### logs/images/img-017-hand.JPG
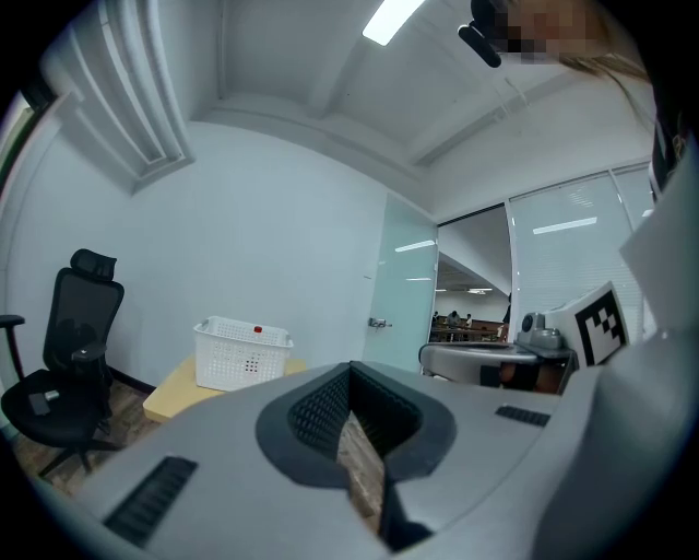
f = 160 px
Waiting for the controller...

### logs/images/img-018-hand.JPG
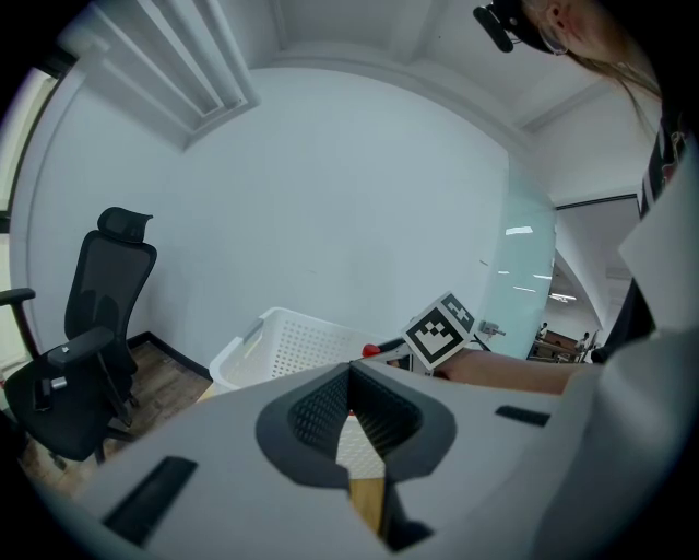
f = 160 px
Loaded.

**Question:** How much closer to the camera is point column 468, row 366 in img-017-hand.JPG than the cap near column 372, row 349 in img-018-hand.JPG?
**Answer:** 0.19 meters.

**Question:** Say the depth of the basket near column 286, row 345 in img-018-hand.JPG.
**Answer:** Approx. 0.38 meters.

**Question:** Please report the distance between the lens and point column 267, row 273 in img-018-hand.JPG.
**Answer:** Approx. 0.87 meters.

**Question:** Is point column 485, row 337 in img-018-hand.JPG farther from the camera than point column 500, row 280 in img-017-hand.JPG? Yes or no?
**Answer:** No.

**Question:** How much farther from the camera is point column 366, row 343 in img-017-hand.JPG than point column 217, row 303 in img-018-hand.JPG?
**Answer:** 0.66 meters.

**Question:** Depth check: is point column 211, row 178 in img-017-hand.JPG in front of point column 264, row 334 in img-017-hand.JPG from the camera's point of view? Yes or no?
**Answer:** No.

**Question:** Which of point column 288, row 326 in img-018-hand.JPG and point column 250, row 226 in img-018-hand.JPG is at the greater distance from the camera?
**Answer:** Point column 250, row 226 in img-018-hand.JPG.

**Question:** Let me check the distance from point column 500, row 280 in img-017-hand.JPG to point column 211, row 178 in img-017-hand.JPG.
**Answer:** Approx. 6.08 meters.

